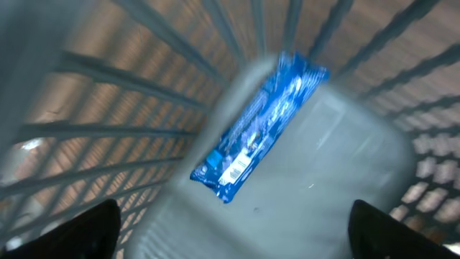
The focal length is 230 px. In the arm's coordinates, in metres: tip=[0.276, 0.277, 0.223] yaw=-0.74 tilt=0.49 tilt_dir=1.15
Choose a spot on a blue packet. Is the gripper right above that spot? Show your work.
Blue packet: at (259, 126)
Going straight down, the gripper lands at: (256, 158)
Error right in the image ≈ 0.005 m
Error up in the image ≈ 0.041 m
Image right, in the arm's axes = (cos(yaw), sin(yaw)) = (cos(-0.74), sin(-0.74)) = (0.738, -0.674)
Image up, in the arm's axes = (-sin(yaw), cos(yaw)) = (0.674, 0.738)
Move = error right × image right + error up × image up = 0.005 × (0.738, -0.674) + 0.041 × (0.674, 0.738) = (0.031, 0.027) m
New position = tip + move = (0.276, 0.277) + (0.031, 0.027) = (0.307, 0.304) m
Distance to move = √(0.031² + 0.027²) = 0.041 m
Lined up (within 0.02 m)? 0.041 ≥ 0.02, so no
